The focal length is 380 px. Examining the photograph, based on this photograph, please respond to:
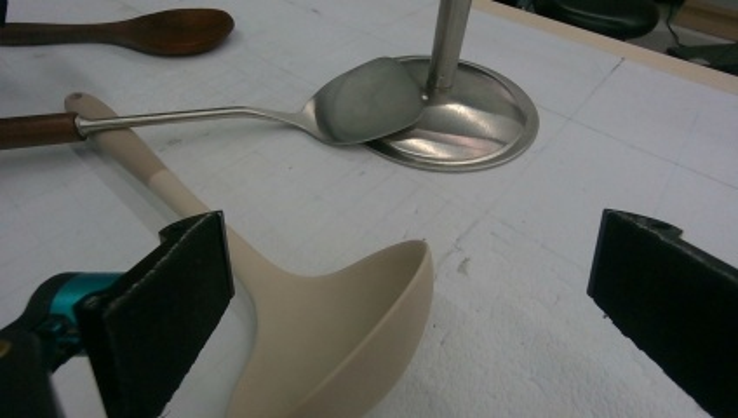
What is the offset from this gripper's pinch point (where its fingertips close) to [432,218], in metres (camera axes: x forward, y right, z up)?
(0.096, 0.026, 0.003)

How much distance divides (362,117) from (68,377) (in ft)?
0.656

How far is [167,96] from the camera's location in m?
0.286

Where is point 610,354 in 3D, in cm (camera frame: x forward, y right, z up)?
(16.0, 10.3, -6.2)

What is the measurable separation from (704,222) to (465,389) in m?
0.172

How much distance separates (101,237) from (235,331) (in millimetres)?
96

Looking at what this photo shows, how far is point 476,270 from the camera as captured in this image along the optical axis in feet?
0.613

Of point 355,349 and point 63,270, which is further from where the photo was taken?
point 63,270

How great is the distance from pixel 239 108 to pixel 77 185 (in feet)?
0.347

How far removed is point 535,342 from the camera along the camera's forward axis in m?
0.164

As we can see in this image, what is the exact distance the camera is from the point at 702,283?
6.5cm

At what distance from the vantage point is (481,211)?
213 millimetres

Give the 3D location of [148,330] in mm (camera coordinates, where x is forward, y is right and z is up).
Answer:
(62, -36, -20)

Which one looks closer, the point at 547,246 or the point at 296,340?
the point at 296,340

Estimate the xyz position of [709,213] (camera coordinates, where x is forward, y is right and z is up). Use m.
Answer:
(0.213, 0.194, -0.002)

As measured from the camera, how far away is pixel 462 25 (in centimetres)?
23.7

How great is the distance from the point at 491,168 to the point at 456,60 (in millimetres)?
79

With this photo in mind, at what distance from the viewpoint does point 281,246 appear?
0.195m

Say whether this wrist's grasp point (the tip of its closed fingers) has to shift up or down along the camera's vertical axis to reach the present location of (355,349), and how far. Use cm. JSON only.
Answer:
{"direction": "down", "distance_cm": 2.9}

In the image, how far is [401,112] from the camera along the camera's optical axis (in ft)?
0.831

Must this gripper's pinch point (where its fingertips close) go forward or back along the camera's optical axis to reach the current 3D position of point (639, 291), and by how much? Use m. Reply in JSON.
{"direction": "back", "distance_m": 0.035}

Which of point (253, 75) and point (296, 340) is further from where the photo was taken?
point (253, 75)

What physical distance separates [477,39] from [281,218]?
270 millimetres

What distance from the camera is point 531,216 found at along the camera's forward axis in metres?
0.211

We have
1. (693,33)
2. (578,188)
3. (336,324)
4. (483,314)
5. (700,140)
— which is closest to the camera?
(336,324)

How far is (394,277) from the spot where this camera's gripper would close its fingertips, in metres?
0.024

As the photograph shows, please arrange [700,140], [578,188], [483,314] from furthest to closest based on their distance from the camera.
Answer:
[700,140] > [578,188] > [483,314]
